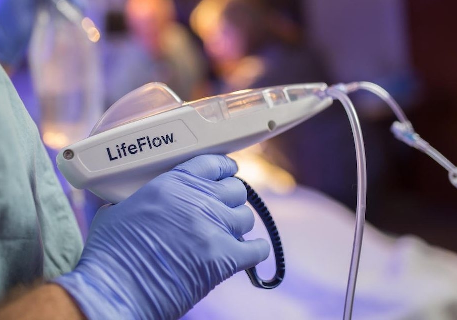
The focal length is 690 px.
1. Which one's nearer, the white plastic device housing at 179,133 or the tubing connector at 408,135?
1) the tubing connector
2) the white plastic device housing
2
2. width of the ribbed grip on trigger at 273,239?
1) 0.034 m
2) 0.019 m
3) 0.106 m
4) 0.060 m
1
3. Work out how far the ribbed grip on trigger at 273,239 is from the camera's viewpoint.
1) 1.127 m
2) 0.565 m
2
4. Which is the bigger of the two objects in reality, the tubing connector at 408,135 or the white plastic device housing at 179,133?
1) the white plastic device housing
2) the tubing connector
1
